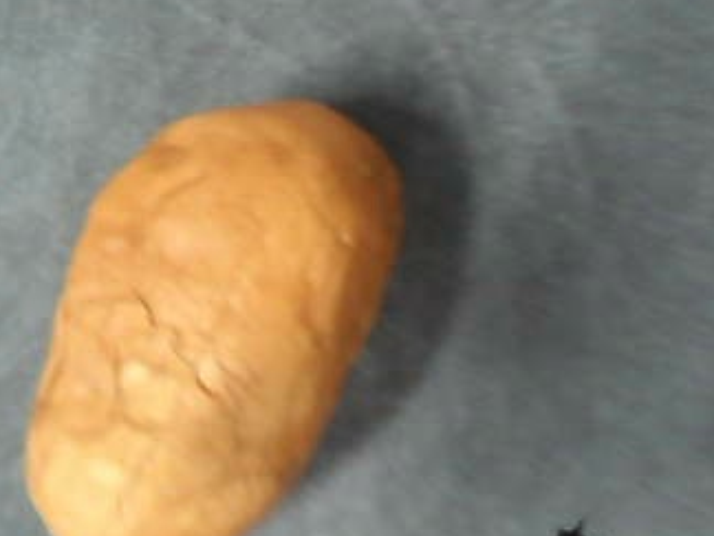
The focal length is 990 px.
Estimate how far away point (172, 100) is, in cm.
20.6
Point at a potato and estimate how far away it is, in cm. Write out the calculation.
Pixel: (212, 338)
Edges: (62, 290), (342, 383)
Apparent size = √((342 - 62)² + (383 - 290)²) = 295 px
Physical size ≈ 5.0 cm
Distance from the camera = focal length · physical size / apparent size = 990 · 5.0 / 295 = 16.8 cm
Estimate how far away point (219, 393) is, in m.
0.16
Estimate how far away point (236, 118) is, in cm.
16.3
